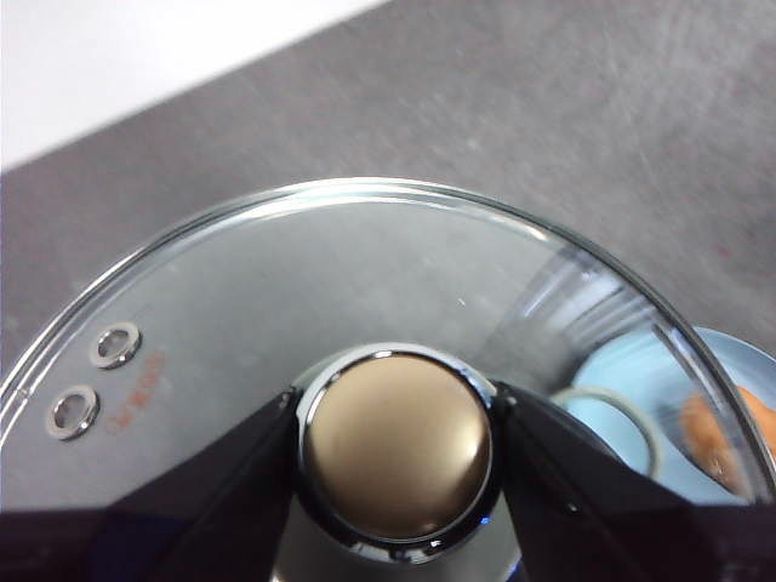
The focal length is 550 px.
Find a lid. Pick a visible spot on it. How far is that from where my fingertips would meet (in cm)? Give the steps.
Where the fingertips would meet: pixel (396, 402), depth ≈ 13.3 cm
Lid: pixel (152, 340), depth ≈ 21.1 cm
Forward = object depth - fingertip depth = 21.1 - 13.3 = 7.8 cm
Right of the fingertips ≈ -9.3 cm
Down from the fingertips ≈ -0.8 cm
Distance = √(forward² + right² + down²) = √(7.8² + (-9.3)² + (-0.8)²) = 12.2 cm
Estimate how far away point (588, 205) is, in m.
0.559
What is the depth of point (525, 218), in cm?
21.6
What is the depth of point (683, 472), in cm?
41.5
